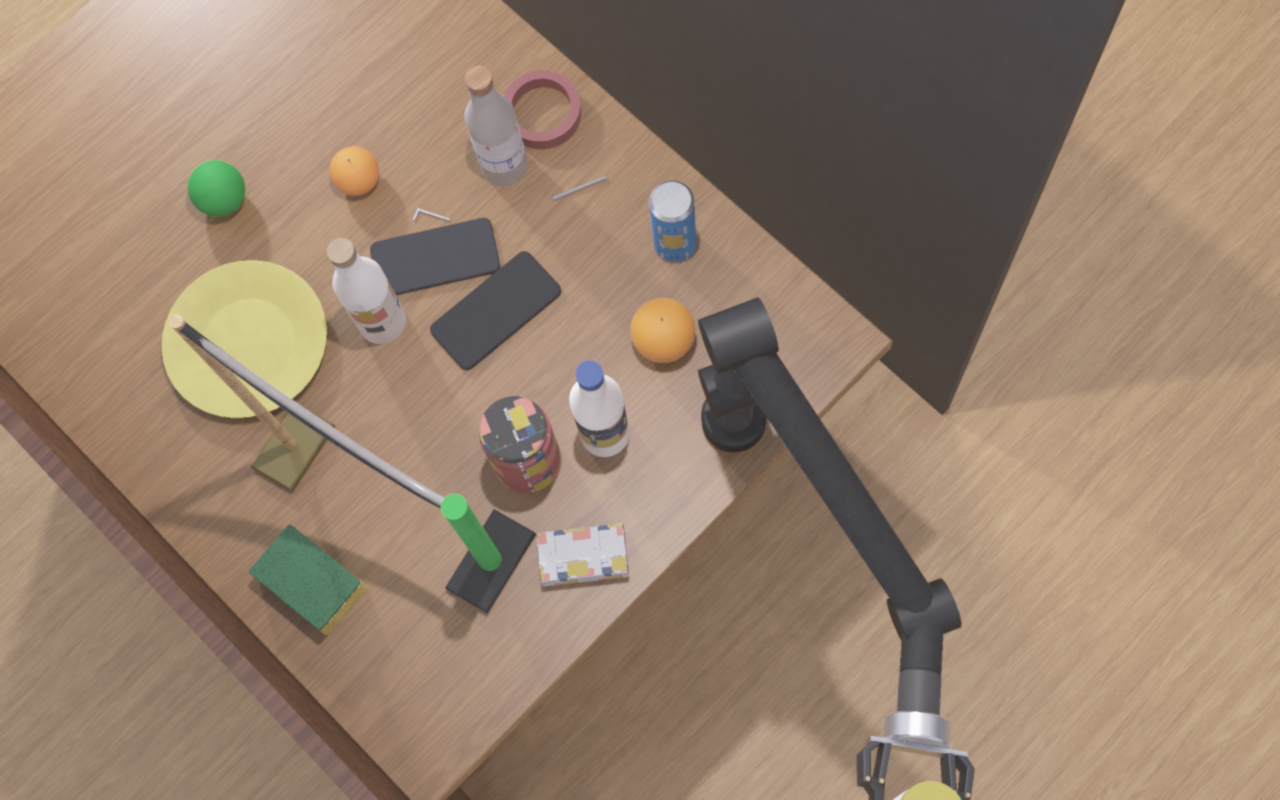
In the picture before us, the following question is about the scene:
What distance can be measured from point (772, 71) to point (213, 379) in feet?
2.869

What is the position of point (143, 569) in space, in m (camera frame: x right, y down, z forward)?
(-0.521, 0.178, 1.749)

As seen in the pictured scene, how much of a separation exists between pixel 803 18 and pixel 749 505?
3.249 ft

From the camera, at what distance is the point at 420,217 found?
210.1 cm

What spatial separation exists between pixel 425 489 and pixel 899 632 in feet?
1.824

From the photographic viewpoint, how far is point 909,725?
69.40 inches

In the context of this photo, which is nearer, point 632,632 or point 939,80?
point 939,80

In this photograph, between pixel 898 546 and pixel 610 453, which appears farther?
pixel 610 453

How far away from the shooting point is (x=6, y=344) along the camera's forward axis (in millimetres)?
2079

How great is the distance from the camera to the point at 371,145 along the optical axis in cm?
213.4

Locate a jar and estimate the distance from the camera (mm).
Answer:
(520,444), 1857 mm

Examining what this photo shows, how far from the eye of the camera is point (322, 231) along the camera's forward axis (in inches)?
82.75

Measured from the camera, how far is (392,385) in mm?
2036

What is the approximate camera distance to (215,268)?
2070 mm

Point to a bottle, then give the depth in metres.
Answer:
(494, 130), 1.967 metres

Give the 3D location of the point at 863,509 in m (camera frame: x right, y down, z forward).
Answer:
(0.236, 0.116, 1.757)

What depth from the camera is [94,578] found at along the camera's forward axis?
2.873m

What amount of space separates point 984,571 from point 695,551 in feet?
1.596

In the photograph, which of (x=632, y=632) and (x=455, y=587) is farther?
(x=632, y=632)
